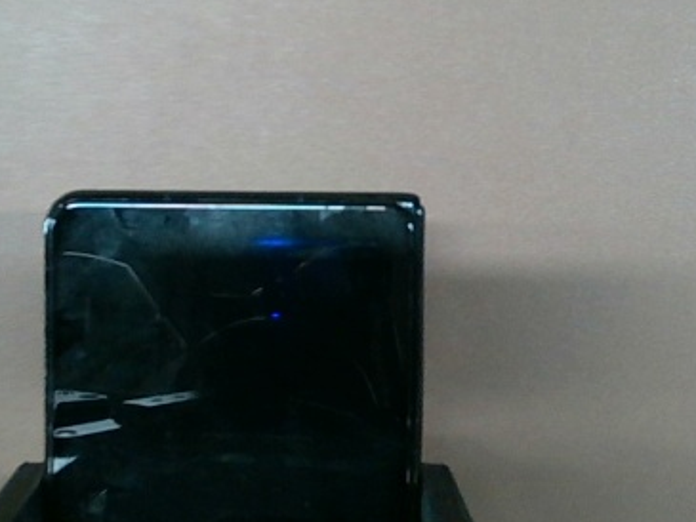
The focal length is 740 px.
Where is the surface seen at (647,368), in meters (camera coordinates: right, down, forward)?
(0.075, 0.027, 0.197)

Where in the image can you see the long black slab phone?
(233, 395)

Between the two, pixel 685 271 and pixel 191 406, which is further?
pixel 685 271

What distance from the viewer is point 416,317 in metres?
0.136

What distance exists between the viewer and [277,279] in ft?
0.429

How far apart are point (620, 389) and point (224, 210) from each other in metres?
0.120

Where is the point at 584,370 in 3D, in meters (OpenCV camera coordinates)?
(0.059, 0.027, 0.195)

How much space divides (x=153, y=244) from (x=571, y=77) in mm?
114

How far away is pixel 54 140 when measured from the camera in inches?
6.69

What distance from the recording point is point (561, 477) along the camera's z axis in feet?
0.646

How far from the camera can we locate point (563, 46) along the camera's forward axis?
18.4cm

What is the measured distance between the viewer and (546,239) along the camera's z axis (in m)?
0.189

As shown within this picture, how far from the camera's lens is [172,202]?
0.421 ft

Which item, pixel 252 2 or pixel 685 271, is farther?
pixel 685 271

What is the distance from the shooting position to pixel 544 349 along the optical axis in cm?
19.2

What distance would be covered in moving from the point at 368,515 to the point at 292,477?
1.5 centimetres

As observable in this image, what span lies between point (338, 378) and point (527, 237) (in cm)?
7.6

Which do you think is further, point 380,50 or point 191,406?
point 380,50
